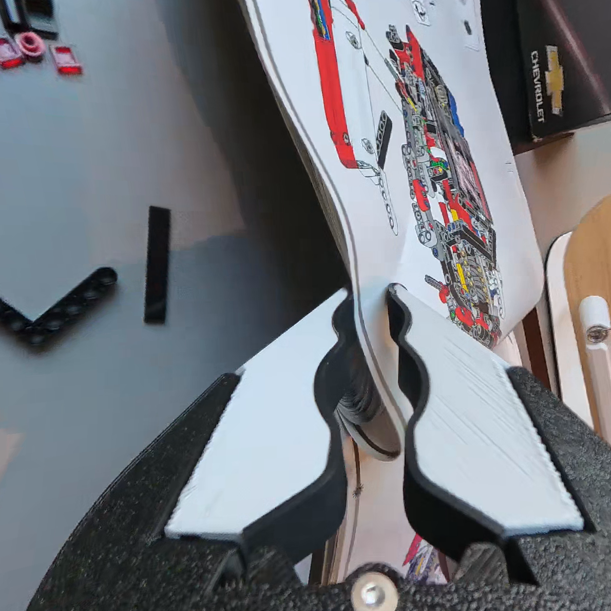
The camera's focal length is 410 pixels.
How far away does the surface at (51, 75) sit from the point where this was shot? 17.7 cm.
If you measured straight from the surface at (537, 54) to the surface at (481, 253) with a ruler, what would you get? 17.5 cm.
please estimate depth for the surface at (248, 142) 20.8 cm.
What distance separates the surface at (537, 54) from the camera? 27.5 cm.
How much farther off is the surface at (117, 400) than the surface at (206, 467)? 11.4 cm.
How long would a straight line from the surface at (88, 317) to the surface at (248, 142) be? 10.4 cm.
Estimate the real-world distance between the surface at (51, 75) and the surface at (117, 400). 12.5 cm.
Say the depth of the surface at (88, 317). 18.4 cm.
